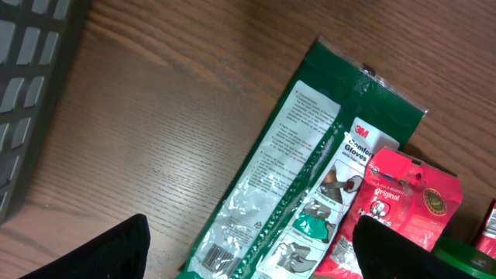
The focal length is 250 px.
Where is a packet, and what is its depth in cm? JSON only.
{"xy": [342, 115], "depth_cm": 25.1}
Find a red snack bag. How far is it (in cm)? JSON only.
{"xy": [408, 196], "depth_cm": 24.9}
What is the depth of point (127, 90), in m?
0.248
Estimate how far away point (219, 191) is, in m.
0.274
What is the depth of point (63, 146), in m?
0.258
